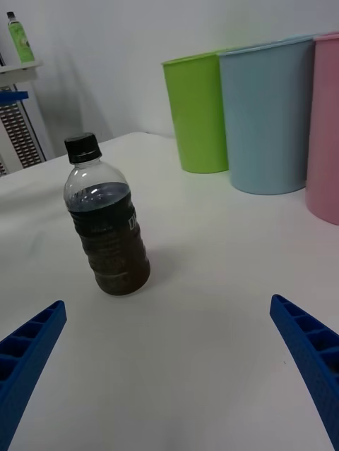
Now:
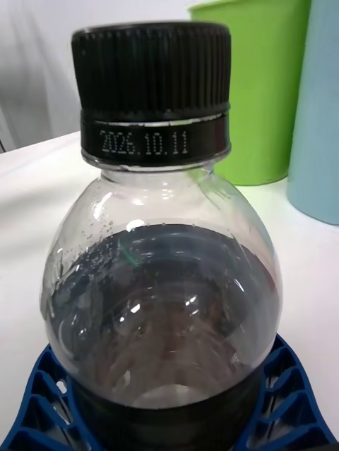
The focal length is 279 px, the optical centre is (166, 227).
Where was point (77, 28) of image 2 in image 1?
[102, 62]
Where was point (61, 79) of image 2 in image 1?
[91, 99]
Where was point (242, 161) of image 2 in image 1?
[202, 156]
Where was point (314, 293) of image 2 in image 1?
[217, 225]
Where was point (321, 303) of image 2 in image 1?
[219, 229]
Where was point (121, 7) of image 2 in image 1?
[132, 48]
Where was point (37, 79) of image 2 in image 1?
[73, 100]
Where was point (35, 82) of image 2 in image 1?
[71, 102]
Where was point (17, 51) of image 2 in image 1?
[58, 78]
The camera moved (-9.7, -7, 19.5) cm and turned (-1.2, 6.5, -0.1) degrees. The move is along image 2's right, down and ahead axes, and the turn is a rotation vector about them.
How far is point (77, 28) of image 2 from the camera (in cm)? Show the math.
In image 1: (102, 62)
Lens distortion: too large to triangulate
Depth by eye ≈ 80.5 cm
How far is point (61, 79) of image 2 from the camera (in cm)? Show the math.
In image 1: (91, 99)
Lens distortion: small
Corrected for the turn = (91, 99) rotated by (1.2, -6.5, 0.1) degrees = (55, 87)
Parallax in y = 87 - 79 = 8 px, too small to triangulate
Depth by eye ≈ 103.2 cm
